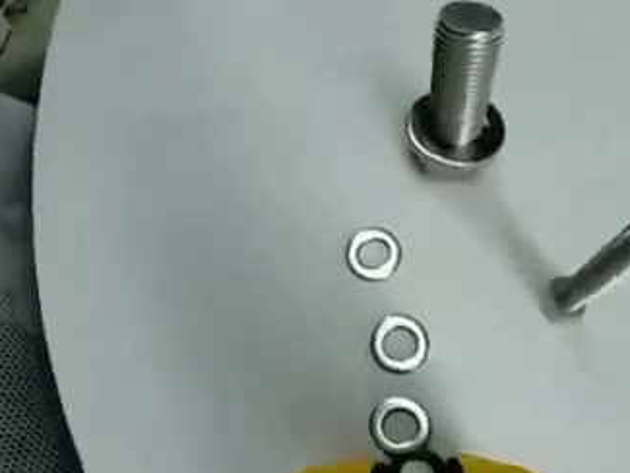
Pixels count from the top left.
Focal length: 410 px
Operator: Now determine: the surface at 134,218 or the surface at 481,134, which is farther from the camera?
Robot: surface at 134,218
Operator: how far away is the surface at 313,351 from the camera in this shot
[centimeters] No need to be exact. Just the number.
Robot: 13
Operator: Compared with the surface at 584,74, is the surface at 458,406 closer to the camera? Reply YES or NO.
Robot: YES.
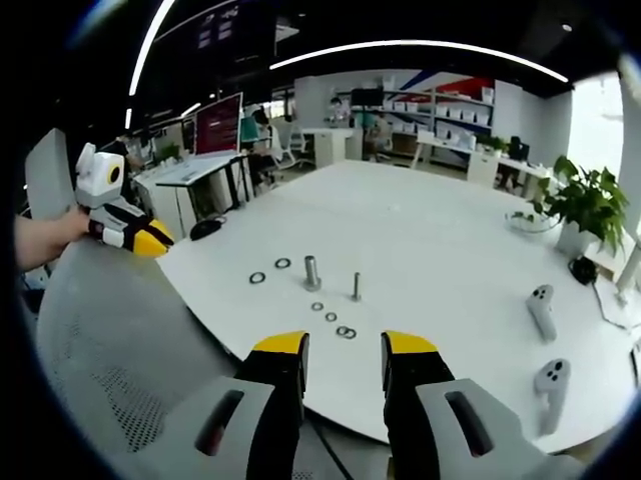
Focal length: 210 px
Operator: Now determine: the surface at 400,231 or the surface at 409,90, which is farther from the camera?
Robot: surface at 409,90
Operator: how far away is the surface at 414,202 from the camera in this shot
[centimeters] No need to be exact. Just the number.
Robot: 72
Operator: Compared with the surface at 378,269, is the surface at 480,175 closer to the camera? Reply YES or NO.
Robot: NO.
